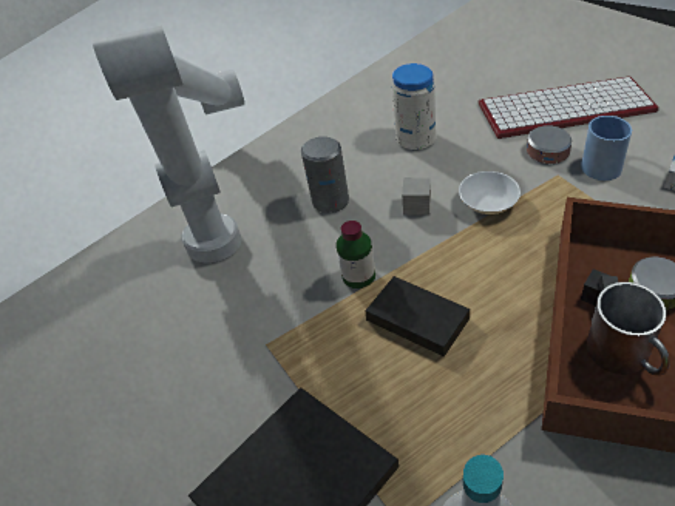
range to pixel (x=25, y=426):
90.1 centimeters
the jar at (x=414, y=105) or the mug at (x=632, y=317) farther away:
the jar
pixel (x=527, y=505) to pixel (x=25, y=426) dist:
65.4 centimeters
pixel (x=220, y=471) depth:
78.2 centimeters
